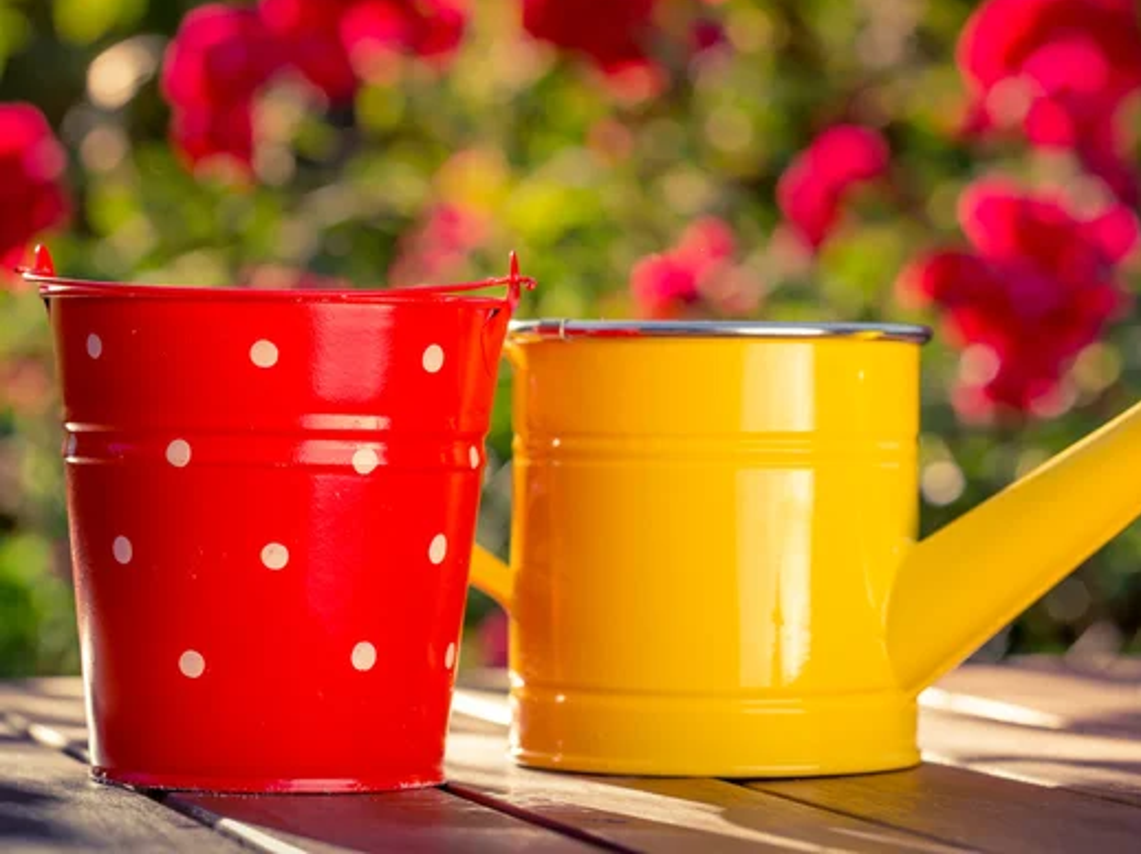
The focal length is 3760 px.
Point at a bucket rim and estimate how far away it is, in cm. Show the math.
Position in the image: (272, 296)
Edges: (20, 278), (531, 287)
Size in pixels = sqrt((531 - 20)^2 + (287 - 278)^2) = 511 px
Physical size ≈ 14.6 cm
Depth = focal length * physical size / size in pixels = 3760 * 14.6 / 511 = 107.4 cm
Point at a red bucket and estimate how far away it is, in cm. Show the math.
Position in the image: (272, 524)
Edges: (263, 789), (280, 291)
Size in pixels = sqrt((280 - 263)^2 + (789 - 291)^2) = 498 px
Physical size ≈ 13.9 cm
Depth = focal length * physical size / size in pixels = 3760 * 13.9 / 498 = 104.9 cm
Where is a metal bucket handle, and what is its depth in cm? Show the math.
Position in the image: (357, 293)
Edges: (14, 271), (529, 289)
Size in pixels = sqrt((529 - 14)^2 + (289 - 271)^2) = 515 px
Physical size ≈ 15.0 cm
Depth = focal length * physical size / size in pixels = 3760 * 15.0 / 515 = 109.5 cm
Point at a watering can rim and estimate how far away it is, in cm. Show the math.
Position in the image: (712, 329)
Edges: (509, 329), (928, 333)
Size in pixels = sqrt((928 - 509)^2 + (333 - 329)^2) = 419 px
Physical size ≈ 12.4 cm
Depth = focal length * physical size / size in pixels = 3760 * 12.4 / 419 = 111.3 cm
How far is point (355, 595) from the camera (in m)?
1.053
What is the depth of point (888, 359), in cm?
113.2
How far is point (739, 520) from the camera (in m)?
1.104
